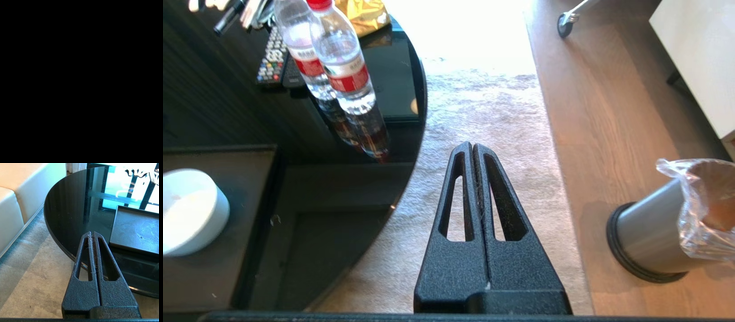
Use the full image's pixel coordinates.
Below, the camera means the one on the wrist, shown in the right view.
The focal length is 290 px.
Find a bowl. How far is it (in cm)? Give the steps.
Location: (189, 212)
Edge pixels: (196, 169), (196, 251)
Size in pixels = 251 - 169 = 82 px
Physical size ≈ 11.8 cm
Depth = focal length * physical size / size in pixels = 290 * 11.8 / 82 = 41.7 cm
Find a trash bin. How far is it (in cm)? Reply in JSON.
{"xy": [654, 237], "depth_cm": 72.5}
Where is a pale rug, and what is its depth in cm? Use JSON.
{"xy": [484, 116], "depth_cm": 106.4}
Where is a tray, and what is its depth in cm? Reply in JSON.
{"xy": [217, 273], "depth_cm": 37.8}
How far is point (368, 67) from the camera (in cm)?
58.8
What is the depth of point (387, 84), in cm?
56.1
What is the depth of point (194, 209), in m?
0.42
